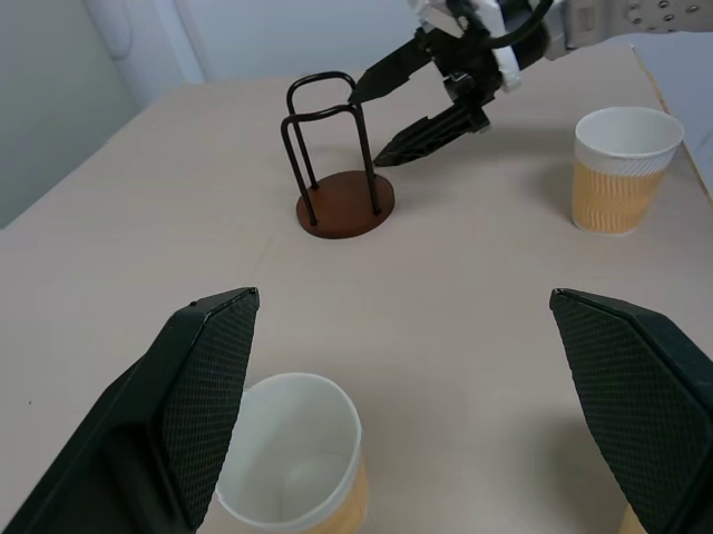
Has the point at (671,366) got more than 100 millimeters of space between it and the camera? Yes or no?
no
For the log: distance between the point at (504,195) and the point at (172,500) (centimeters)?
approx. 40.5 centimeters
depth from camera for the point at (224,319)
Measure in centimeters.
approx. 8.2 centimeters
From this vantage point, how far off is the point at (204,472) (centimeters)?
approx. 7.2 centimeters
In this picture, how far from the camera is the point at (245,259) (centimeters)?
approx. 43.0 centimeters
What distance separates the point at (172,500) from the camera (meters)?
approx. 0.065 meters
